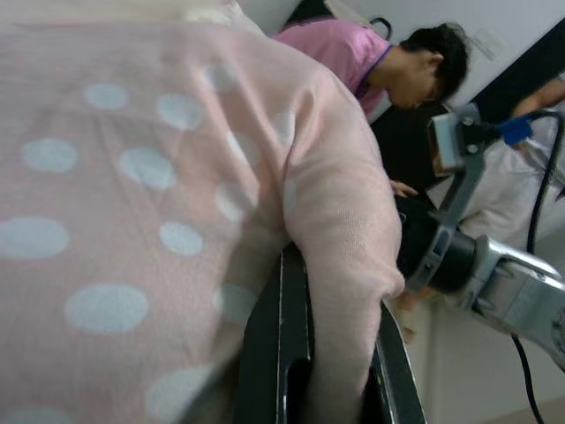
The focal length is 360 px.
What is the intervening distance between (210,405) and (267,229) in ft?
0.147

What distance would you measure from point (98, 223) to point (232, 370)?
4.3 centimetres

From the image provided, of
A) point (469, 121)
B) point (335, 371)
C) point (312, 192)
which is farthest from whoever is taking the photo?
point (469, 121)

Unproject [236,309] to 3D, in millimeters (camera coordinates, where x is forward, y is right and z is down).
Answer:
(81, -11, 22)

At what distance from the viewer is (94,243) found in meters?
0.075

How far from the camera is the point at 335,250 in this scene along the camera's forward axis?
0.076 meters

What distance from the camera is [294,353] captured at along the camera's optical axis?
0.062 m

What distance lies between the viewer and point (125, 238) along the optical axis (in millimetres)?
79

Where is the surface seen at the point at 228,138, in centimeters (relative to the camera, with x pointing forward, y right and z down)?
(11.5, -1.8, -2.3)

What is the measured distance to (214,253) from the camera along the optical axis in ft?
0.281

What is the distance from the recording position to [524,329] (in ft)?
0.790

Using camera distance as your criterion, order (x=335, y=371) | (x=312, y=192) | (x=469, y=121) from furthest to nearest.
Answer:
(x=469, y=121) → (x=312, y=192) → (x=335, y=371)

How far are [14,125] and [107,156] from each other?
21 mm

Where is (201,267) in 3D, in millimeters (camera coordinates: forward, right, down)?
(82, -19, 13)

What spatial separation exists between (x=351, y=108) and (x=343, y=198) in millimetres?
48

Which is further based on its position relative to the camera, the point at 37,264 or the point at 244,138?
the point at 244,138

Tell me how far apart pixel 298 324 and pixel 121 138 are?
0.217 feet

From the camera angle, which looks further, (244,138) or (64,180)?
(244,138)

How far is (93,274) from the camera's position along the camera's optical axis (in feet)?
0.234

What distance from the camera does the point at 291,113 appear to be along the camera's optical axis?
0.116 meters

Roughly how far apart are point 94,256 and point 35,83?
0.054 metres

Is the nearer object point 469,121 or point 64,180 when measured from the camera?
point 64,180

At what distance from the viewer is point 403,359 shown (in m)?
0.065
